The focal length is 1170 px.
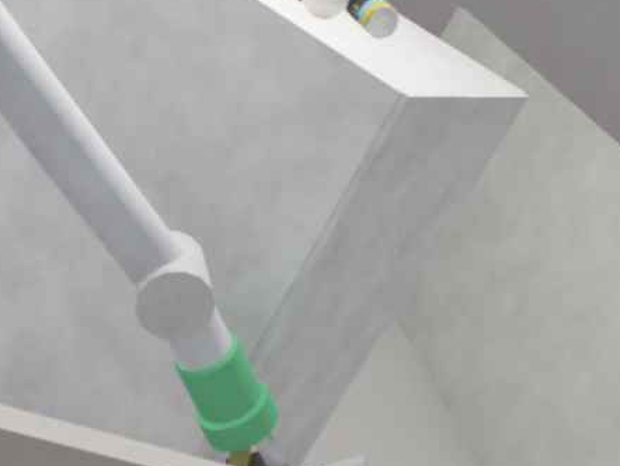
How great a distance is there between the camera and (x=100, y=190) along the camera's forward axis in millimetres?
852

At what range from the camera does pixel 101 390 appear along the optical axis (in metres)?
1.140

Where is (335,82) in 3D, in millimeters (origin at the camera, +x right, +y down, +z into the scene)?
(22, -127, 991)

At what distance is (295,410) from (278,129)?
365 mm

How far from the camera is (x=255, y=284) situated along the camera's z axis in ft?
3.431

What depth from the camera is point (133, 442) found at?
0.621 m

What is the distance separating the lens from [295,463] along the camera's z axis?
1392mm

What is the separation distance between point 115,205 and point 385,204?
1.002ft

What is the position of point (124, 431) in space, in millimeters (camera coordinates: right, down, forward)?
(-182, 195, 1132)

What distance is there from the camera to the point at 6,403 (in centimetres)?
120.1

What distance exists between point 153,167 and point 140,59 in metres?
0.101

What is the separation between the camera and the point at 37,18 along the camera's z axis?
1132 mm

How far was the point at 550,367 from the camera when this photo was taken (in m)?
1.674

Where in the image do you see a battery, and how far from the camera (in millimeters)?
(372,11), 1104 millimeters
